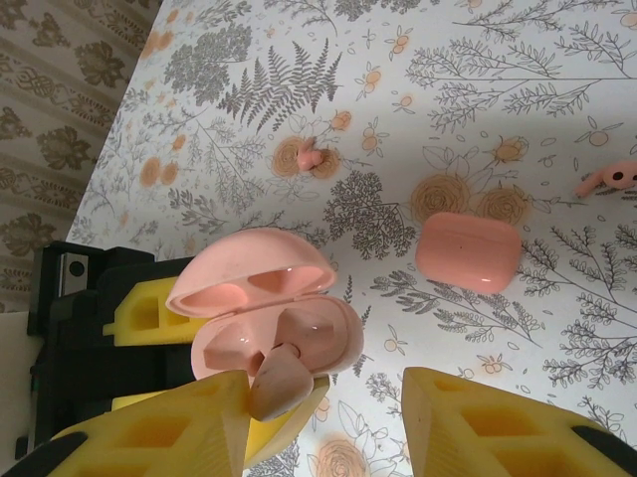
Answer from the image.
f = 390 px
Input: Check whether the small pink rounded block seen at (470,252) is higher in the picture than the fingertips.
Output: Yep
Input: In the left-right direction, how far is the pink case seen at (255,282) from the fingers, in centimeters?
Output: Left 1.9cm
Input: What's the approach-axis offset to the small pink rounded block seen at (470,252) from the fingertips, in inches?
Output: Approximately 5.3in
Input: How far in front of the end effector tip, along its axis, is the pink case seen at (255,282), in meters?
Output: Approximately 0.020m
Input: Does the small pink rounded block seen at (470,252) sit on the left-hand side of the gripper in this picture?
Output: Nope
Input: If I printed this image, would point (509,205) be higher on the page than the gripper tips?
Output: Yep
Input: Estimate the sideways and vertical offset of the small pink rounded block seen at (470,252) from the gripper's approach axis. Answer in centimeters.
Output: Right 8.8cm / down 3.3cm
